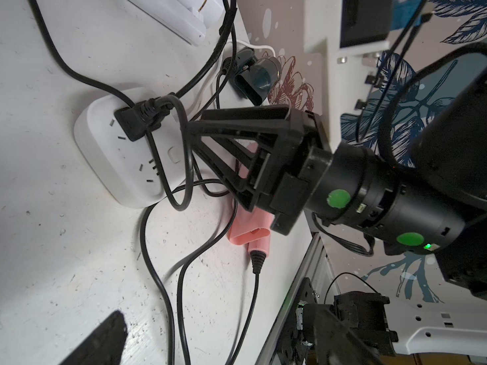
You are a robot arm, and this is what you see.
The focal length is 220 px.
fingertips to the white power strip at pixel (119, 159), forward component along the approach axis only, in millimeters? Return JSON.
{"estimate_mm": 116}
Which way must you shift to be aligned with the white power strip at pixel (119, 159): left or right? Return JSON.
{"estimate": "left"}
